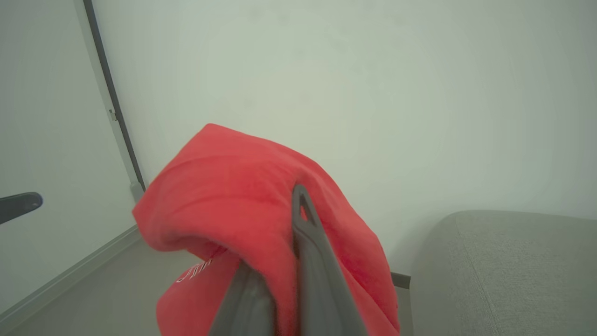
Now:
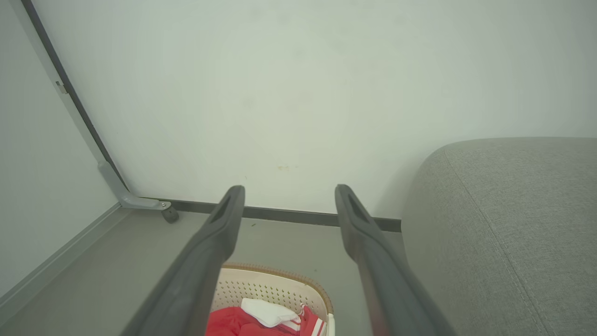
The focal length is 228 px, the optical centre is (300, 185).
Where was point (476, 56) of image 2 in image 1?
[490, 134]
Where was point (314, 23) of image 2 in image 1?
[341, 91]
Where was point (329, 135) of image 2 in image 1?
[345, 186]
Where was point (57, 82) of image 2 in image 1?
[110, 110]
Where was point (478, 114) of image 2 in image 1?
[491, 185]
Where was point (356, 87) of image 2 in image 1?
[374, 149]
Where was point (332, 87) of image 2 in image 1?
[352, 146]
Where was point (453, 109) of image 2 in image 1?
[466, 178]
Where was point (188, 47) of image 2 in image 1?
[229, 97]
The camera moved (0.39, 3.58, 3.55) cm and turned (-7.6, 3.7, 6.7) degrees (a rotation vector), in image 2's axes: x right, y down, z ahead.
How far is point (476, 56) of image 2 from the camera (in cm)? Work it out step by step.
Match in image 1: (490, 134)
Lens distortion: too large to triangulate
Depth: about 39.4 cm
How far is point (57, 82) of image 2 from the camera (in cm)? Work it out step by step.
Match in image 1: (110, 110)
Lens distortion: too large to triangulate
Depth: about 61.6 cm
